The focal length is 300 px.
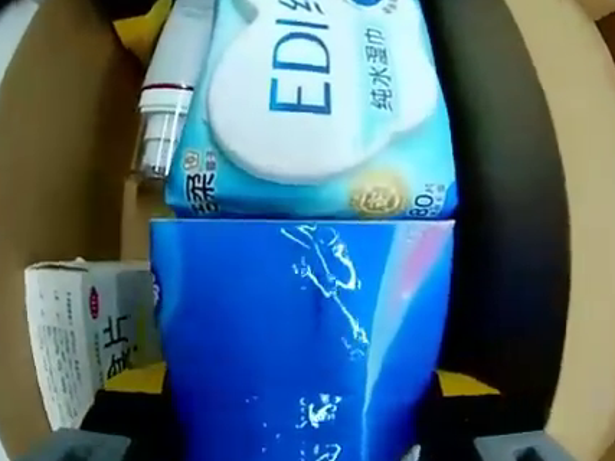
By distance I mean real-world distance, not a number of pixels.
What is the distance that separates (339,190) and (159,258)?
0.179ft

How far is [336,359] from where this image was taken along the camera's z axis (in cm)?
7.8

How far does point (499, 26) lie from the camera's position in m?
0.069

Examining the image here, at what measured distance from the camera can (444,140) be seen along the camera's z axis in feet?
0.305

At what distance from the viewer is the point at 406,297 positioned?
81 millimetres

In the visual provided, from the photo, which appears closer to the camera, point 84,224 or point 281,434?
point 281,434

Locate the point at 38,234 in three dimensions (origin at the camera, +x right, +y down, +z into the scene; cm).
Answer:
(-9.2, 0.1, 7.4)

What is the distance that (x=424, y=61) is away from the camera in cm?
8.9

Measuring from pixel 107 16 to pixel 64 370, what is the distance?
14.6 centimetres

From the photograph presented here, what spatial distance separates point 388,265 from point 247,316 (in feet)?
0.131

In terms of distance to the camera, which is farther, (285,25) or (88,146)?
(88,146)

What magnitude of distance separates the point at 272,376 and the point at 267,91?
8.0 cm

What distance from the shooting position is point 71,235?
9.4cm

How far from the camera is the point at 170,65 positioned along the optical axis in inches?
4.42

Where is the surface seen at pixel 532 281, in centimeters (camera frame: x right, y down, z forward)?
(6.4, 1.4, 6.8)

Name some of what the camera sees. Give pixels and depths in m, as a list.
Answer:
- soft blue tissue pack [303, 314]: 0.077 m
- light-blue EDI wipes pack [310, 68]: 0.082 m

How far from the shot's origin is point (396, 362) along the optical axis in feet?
0.265

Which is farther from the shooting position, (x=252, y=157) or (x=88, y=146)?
(x=88, y=146)
